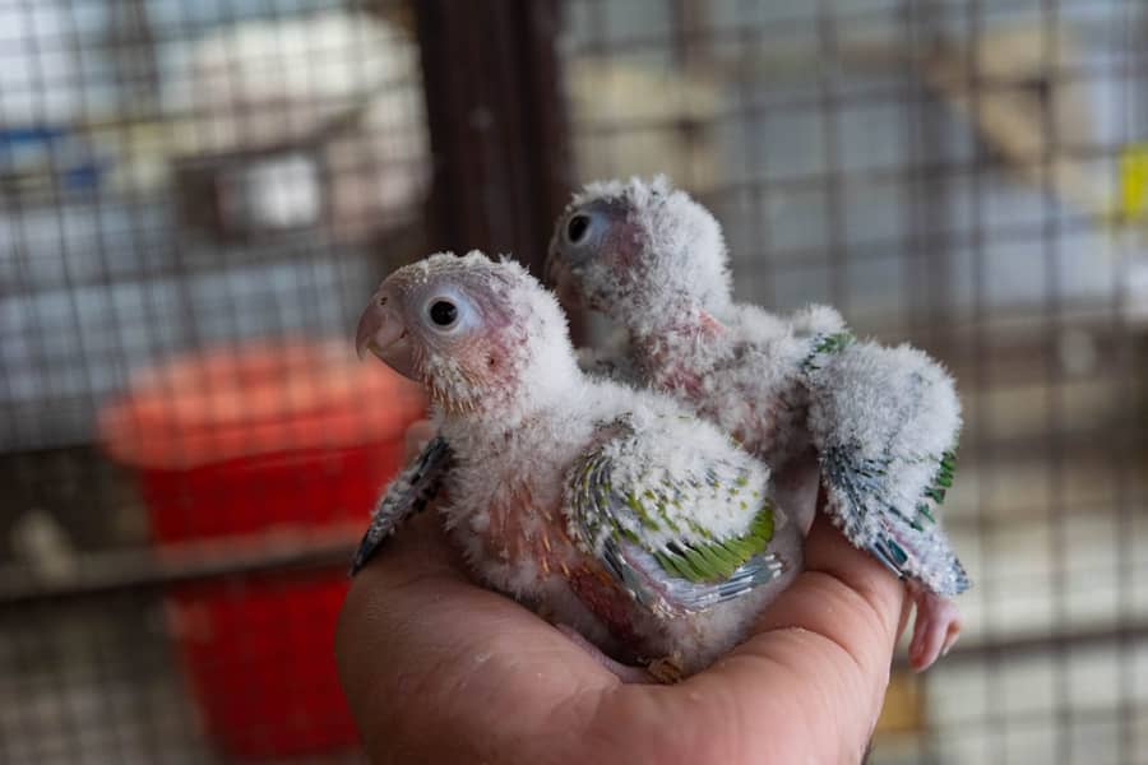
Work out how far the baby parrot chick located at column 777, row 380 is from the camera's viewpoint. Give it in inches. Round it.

11 inches

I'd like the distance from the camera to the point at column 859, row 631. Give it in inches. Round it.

10 inches

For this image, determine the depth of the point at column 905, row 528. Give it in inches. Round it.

10 inches

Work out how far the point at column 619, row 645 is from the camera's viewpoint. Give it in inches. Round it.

11 inches

